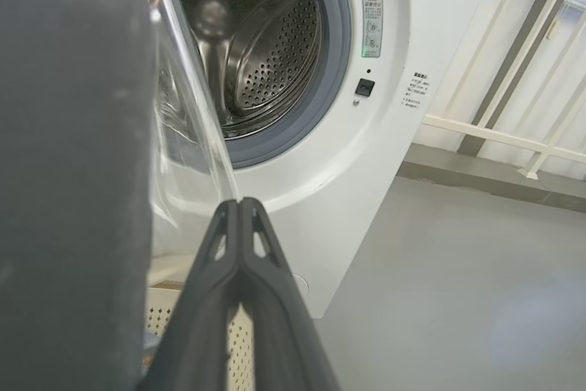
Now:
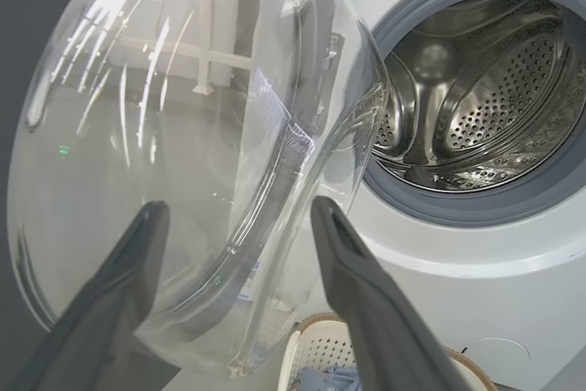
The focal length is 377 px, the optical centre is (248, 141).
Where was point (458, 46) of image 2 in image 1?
[234, 4]
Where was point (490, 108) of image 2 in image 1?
[271, 66]
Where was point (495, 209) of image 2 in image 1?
[253, 147]
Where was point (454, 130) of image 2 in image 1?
[243, 89]
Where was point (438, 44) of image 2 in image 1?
[216, 0]
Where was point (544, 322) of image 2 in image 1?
[311, 250]
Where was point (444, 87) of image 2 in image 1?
[226, 44]
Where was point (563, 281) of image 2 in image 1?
[318, 209]
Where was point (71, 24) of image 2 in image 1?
out of view
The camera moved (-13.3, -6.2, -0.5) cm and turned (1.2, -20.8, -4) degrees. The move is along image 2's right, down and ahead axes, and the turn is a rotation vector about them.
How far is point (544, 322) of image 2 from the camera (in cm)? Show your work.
Match in image 1: (311, 250)
Lens distortion: too large to triangulate
Depth ≈ 51.2 cm
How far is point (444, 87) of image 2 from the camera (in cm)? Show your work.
Match in image 1: (226, 44)
Lens distortion: small
With the camera's turn undone = (226, 44) rotated by (-1.2, 20.8, 4) degrees = (373, 51)
Parallax in x = 373 − 444 = -71 px
Pixels from centre = 373 − 248 = 125 px
Depth = (focal length × move right − pixels from centre × move ahead) / parallax = (377 × (-13.3) − 125 × (-0.5)) / (-71) = (-5014.1 − (-62.5)) / (-71) = -4951.6 / (-71) = 69.7 cm
